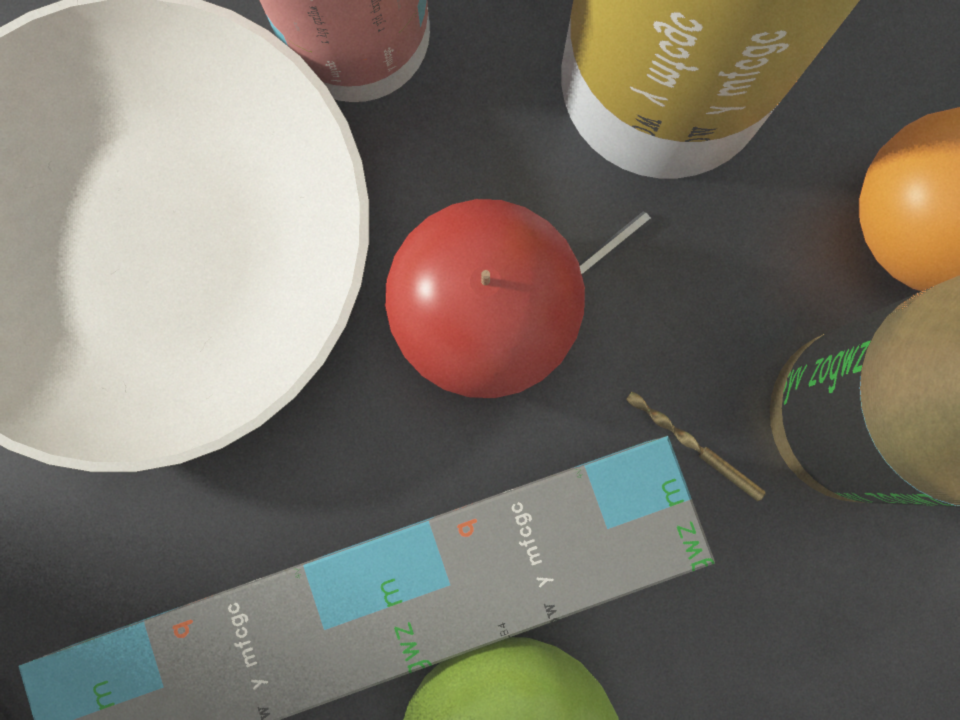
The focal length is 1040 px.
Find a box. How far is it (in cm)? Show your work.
Position in the image: (390, 601)
Edge pixels: (342, 549), (388, 680)
Span in the image = √((388 − 342)² + (680 − 549)²) = 139 px
Real span ≈ 4.1 cm
Depth = focal length × real span / span in the image = 1040 × 4.1 / 139 = 30.7 cm
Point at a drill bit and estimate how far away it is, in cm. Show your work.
Position in the image: (703, 452)
Edge pixels: (629, 395), (762, 497)
Span in the image = √((762 − 629)² + (497 − 395)²) = 168 px
Real span ≈ 5.6 cm
Depth = focal length × real span / span in the image = 1040 × 5.6 / 168 = 34.7 cm
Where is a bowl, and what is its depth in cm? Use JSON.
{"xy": [165, 230], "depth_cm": 36.5}
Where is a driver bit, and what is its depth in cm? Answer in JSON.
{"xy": [614, 243], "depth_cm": 36.4}
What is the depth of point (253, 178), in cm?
36.7
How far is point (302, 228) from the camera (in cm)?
35.9
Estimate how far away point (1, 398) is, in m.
0.339
